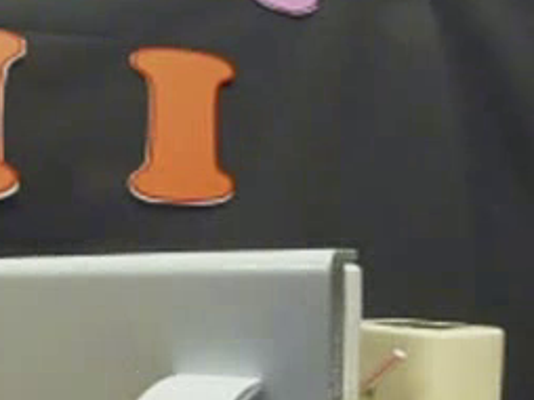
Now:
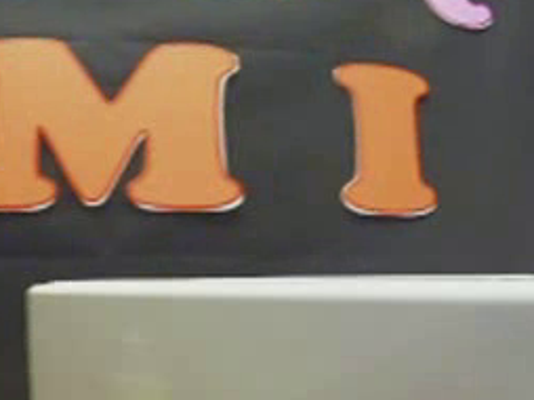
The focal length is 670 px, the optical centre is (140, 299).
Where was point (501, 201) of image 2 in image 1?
[302, 188]
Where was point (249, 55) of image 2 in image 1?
[39, 40]
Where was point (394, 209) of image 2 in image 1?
[184, 197]
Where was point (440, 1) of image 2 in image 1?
out of view
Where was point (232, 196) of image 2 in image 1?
[6, 184]
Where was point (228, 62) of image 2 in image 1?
[14, 47]
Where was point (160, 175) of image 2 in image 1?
out of view
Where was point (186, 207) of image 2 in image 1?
out of view
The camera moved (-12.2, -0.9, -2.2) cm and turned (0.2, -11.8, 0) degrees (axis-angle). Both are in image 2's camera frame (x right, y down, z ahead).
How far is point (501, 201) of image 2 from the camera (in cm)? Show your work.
Same point in image 1: (302, 188)
Lens distortion: too large to triangulate
Depth ≈ 100.9 cm
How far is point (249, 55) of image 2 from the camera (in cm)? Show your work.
Same point in image 1: (39, 40)
Lens distortion: too large to triangulate
Depth ≈ 93.4 cm
